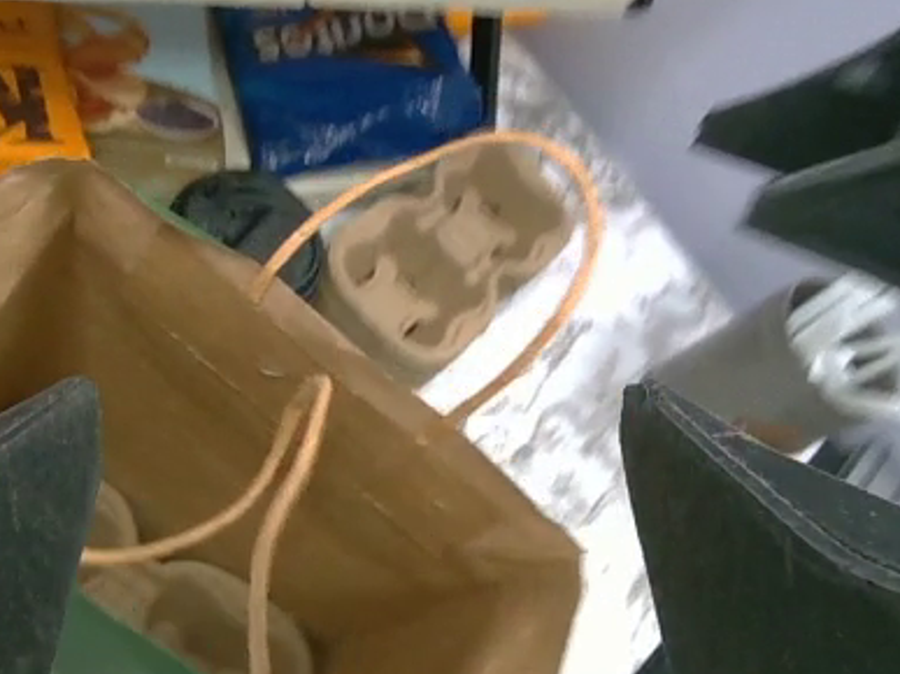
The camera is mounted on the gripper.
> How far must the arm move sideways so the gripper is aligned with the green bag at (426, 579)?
Roughly 1.7 centimetres to the right for the green bag at (426, 579).
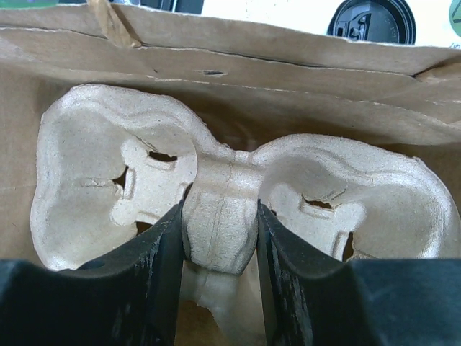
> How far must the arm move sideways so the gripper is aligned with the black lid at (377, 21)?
Roughly 16.7 centimetres to the right for the black lid at (377, 21).
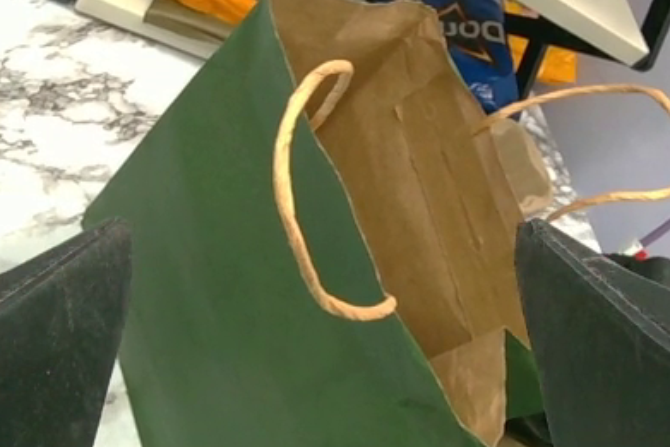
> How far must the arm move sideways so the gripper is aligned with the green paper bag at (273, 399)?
Roughly 3.1 centimetres to the left for the green paper bag at (273, 399).
